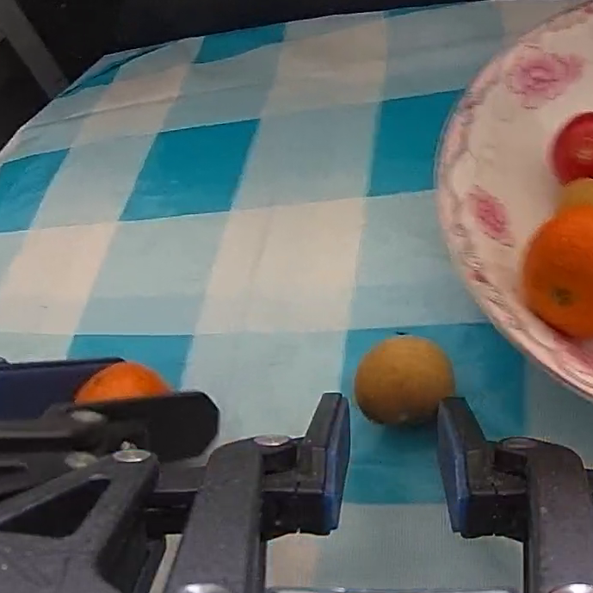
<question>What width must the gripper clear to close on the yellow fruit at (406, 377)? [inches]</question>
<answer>approx. 1.0 inches</answer>
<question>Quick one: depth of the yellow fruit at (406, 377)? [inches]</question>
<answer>approx. 6.1 inches</answer>
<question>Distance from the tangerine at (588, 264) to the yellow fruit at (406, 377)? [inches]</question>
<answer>approx. 2.0 inches</answer>
